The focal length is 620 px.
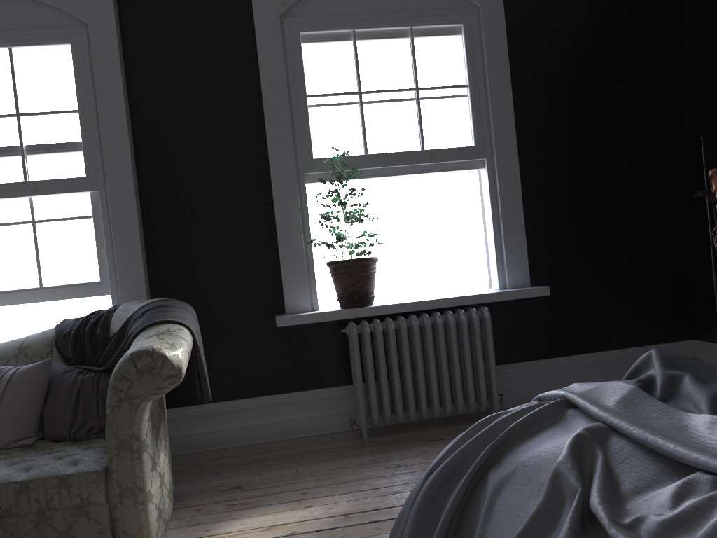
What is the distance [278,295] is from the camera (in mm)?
4539

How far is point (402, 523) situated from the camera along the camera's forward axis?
2.07 metres

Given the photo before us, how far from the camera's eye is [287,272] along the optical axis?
174 inches

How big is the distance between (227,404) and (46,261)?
62.7 inches

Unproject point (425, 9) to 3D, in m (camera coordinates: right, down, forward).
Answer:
(0.49, -2.00, 4.57)

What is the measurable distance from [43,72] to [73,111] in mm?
326

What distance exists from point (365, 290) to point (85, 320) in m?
1.80

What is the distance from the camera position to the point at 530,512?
5.34 feet

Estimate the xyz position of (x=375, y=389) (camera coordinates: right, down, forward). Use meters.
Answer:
(0.12, 0.75, 4.27)

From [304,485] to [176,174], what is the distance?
234cm

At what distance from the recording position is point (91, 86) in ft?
13.9

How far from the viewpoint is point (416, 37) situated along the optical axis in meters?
4.58

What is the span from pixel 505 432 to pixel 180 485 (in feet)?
8.15

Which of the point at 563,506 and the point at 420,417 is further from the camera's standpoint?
the point at 420,417

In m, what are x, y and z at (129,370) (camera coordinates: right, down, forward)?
(-1.02, 0.40, 2.77)

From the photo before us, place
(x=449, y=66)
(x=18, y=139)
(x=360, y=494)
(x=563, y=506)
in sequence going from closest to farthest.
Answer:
1. (x=563, y=506)
2. (x=360, y=494)
3. (x=18, y=139)
4. (x=449, y=66)

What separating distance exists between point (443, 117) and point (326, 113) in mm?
871

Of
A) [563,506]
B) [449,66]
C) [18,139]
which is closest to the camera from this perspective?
[563,506]

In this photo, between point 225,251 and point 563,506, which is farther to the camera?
point 225,251

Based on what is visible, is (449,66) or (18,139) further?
(449,66)

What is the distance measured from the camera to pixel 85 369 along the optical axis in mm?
3478

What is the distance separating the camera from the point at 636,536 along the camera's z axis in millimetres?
1269

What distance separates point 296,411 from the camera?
179 inches
